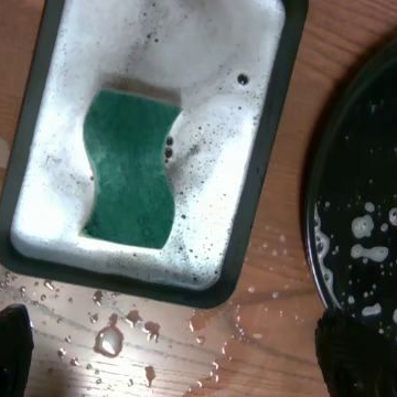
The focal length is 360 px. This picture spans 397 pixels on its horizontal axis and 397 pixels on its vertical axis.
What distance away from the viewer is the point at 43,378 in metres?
0.297

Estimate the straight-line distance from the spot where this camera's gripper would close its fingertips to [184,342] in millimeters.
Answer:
247

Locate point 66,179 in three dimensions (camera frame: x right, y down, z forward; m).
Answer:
(-0.104, -0.015, 0.276)

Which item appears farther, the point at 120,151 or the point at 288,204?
the point at 288,204

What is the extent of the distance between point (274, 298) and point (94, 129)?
219mm

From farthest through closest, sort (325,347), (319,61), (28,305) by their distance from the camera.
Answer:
(319,61), (28,305), (325,347)

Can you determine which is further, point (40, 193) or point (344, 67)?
point (344, 67)

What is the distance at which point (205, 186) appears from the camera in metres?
0.302

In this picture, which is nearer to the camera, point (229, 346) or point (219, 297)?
point (219, 297)

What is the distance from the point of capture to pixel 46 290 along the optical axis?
29.2cm

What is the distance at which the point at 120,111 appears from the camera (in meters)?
0.265

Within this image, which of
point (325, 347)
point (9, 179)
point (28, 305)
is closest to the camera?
point (325, 347)

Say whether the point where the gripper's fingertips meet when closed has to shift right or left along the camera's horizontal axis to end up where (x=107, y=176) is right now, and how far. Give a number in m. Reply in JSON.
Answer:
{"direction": "left", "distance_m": 0.061}

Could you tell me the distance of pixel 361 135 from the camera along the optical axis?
33.5cm

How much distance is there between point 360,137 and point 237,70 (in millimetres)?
130

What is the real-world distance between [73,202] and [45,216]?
0.024 m

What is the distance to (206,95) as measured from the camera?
0.296 m

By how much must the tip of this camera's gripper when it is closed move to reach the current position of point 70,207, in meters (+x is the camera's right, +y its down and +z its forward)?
(-0.095, -0.026, 0.184)

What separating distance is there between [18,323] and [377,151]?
338mm

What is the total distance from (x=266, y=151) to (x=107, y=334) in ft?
0.684

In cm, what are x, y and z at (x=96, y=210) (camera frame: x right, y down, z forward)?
(-7.7, 1.0, 26.6)

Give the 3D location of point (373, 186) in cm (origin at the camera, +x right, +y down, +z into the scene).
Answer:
(16.1, -1.2, 34.2)

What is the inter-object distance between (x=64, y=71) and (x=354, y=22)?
0.258 metres

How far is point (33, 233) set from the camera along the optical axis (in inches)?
10.75

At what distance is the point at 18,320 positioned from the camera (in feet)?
0.280

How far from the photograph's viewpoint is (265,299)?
1.101 feet

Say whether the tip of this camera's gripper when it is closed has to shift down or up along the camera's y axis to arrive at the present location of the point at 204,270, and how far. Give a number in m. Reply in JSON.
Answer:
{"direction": "down", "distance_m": 0.028}
